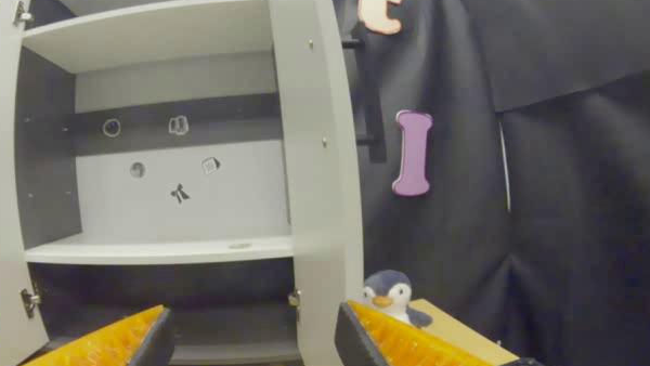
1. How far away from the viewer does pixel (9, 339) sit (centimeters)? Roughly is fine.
33 cm
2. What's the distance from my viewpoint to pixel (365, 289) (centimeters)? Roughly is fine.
71 cm
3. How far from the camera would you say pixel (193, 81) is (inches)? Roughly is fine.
28 in
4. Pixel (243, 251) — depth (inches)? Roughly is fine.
19 in
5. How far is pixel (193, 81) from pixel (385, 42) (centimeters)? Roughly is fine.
68 cm
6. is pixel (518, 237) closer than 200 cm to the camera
yes
